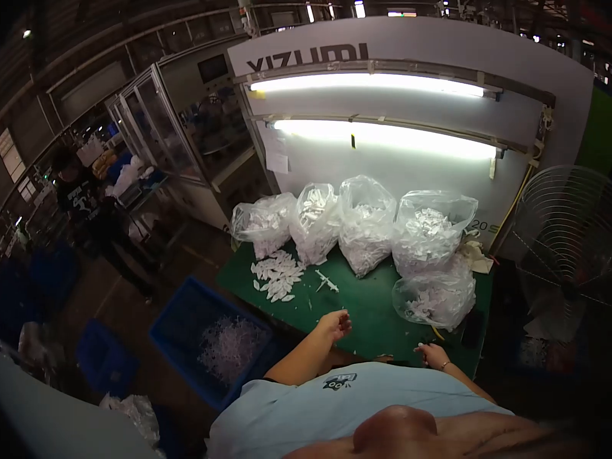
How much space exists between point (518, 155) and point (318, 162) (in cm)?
86.7

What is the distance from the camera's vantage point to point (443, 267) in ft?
2.404

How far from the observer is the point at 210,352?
62.06 inches

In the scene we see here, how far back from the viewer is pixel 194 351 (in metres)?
1.563

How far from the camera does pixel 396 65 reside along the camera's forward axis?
1.639 feet

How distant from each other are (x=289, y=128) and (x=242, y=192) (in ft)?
3.991

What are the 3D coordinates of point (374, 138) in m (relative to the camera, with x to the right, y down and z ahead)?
(0.247, -0.333, 0.788)

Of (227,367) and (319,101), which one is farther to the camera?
(227,367)

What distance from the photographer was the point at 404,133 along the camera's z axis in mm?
751

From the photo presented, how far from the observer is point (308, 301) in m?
0.919

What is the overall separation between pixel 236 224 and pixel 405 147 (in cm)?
73.0

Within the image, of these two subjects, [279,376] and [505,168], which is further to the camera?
[505,168]

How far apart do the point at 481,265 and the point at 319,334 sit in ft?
2.426

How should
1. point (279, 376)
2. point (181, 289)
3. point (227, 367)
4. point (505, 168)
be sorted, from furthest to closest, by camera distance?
1. point (181, 289)
2. point (227, 367)
3. point (505, 168)
4. point (279, 376)

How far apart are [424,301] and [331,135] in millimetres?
707

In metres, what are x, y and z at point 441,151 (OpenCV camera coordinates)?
(0.522, -0.300, 0.761)

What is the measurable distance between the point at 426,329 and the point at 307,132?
885mm

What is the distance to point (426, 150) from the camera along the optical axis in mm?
774

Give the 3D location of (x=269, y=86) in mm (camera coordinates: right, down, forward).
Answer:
(-151, -572, 809)

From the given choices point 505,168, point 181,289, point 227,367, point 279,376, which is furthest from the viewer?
point 181,289

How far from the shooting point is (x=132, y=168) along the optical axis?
7.812ft

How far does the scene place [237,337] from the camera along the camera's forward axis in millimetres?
1314
